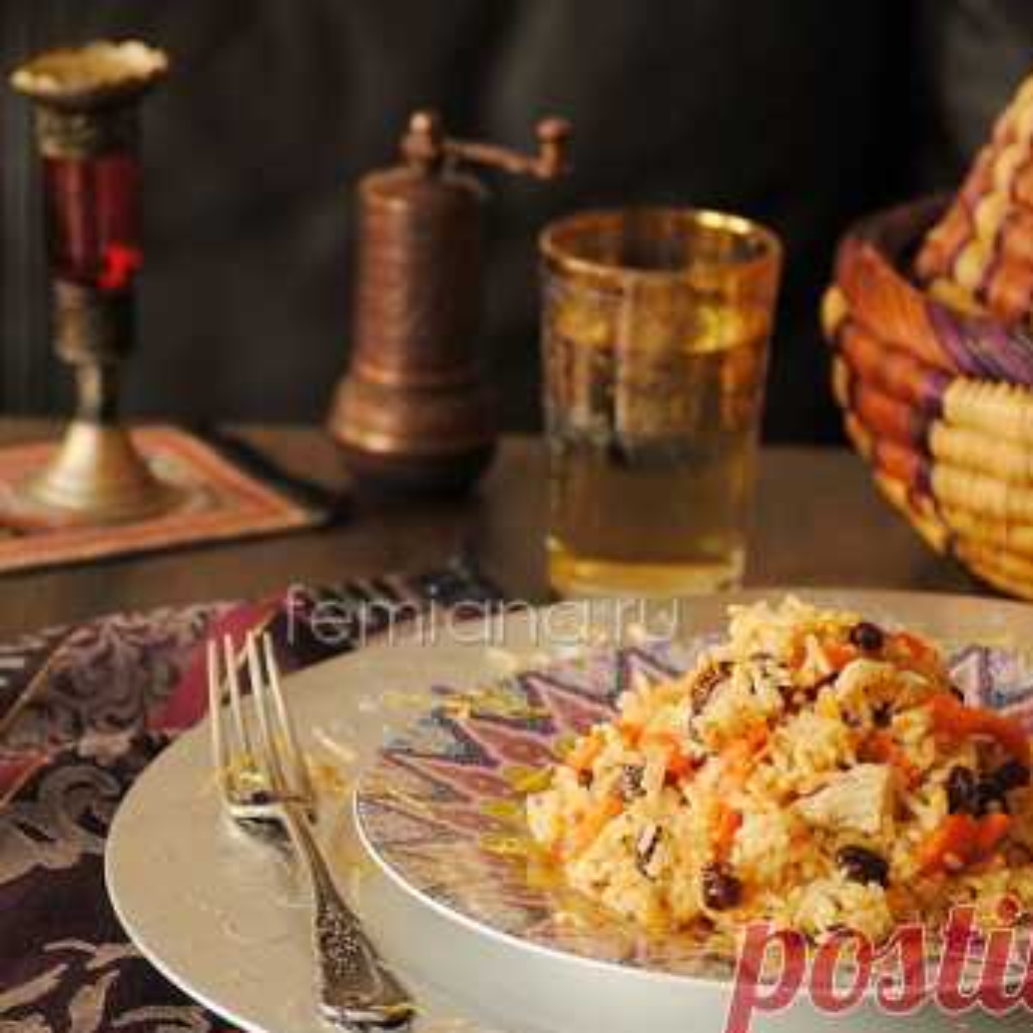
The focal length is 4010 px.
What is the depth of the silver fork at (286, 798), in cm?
98.9
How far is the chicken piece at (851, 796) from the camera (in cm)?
93.7
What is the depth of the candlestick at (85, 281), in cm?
125.7
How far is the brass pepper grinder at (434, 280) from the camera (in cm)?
127.4
